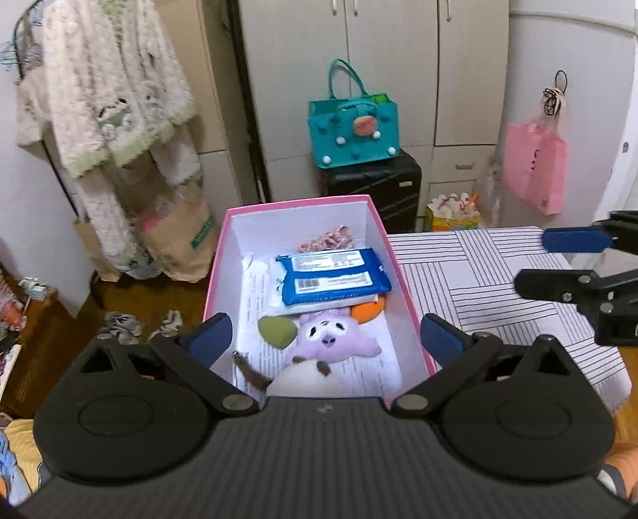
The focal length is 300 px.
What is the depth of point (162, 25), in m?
0.722
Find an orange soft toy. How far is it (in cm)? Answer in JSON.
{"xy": [364, 312], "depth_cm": 37.4}
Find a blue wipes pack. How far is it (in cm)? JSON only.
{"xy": [353, 272], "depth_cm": 37.4}
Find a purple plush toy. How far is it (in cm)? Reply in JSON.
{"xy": [329, 335], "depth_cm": 33.6}
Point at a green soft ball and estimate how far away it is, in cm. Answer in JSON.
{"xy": [278, 332], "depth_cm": 34.9}
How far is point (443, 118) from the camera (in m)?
1.091
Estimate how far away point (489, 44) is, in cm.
86.5
